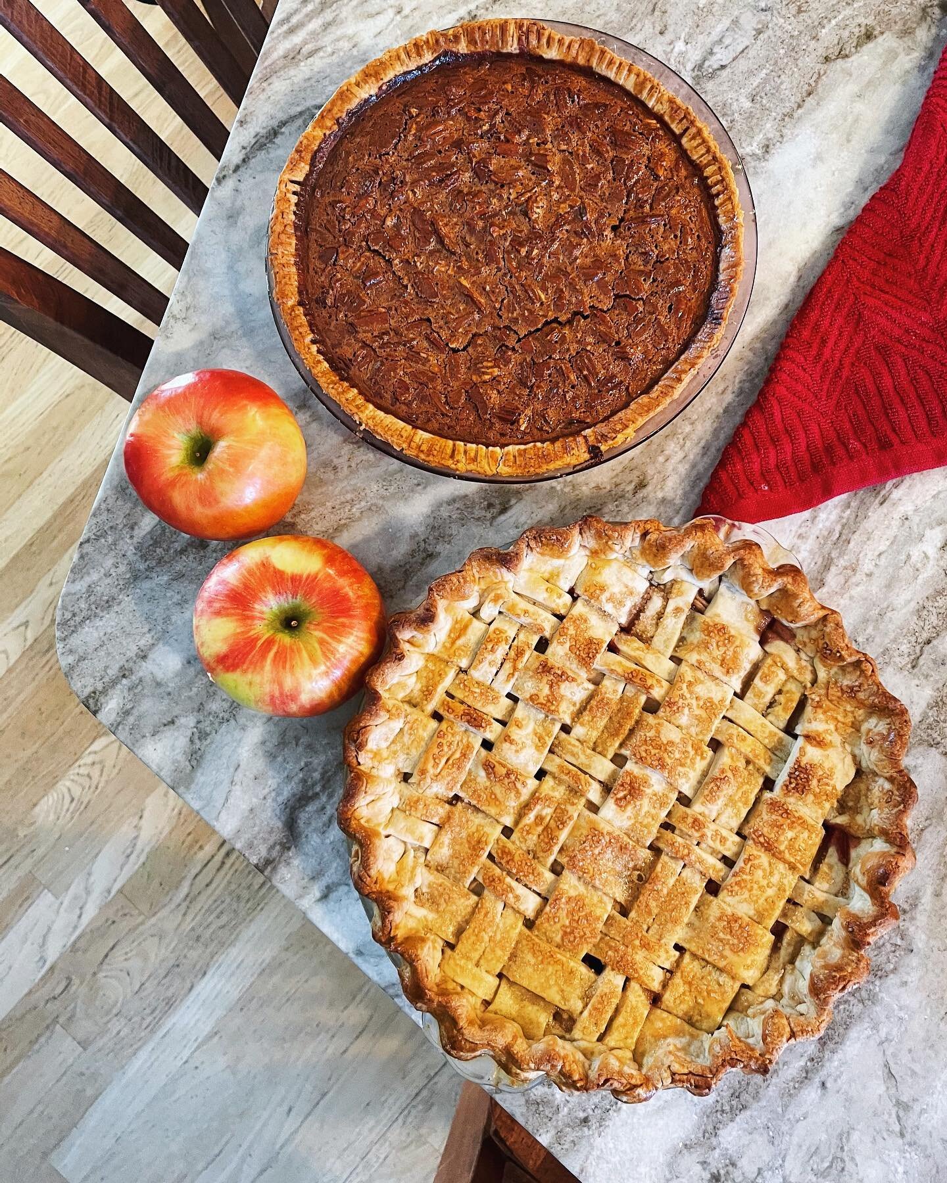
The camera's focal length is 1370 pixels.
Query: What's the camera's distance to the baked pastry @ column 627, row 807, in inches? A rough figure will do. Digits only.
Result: 23
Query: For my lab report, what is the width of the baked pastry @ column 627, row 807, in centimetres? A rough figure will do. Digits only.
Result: 25
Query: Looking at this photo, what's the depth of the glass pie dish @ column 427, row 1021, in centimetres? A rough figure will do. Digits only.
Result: 60
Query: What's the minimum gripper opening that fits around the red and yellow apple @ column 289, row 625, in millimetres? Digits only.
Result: 82
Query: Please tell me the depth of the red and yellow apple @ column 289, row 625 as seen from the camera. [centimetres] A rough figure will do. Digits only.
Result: 59
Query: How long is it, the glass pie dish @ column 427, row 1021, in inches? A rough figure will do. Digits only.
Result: 10
